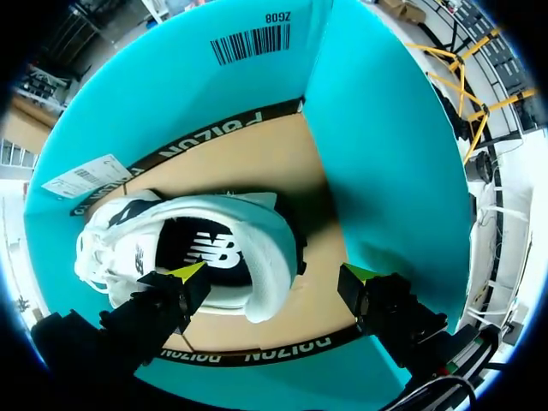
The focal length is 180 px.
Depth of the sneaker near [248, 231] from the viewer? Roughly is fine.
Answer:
8 cm
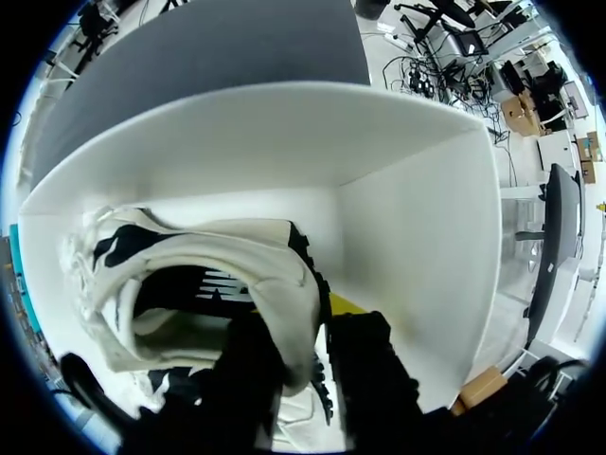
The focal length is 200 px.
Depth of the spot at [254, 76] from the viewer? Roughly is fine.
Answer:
16 cm
